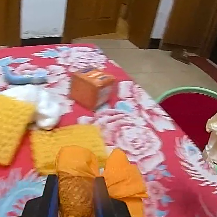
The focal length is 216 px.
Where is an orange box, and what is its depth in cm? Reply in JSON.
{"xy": [91, 87], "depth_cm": 28.6}
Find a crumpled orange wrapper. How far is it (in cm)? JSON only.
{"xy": [78, 196], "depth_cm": 11.3}
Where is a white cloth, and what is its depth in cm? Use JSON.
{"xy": [45, 105], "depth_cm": 25.4}
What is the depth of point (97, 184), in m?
0.110
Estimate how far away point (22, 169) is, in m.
0.218
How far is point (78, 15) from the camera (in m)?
1.856
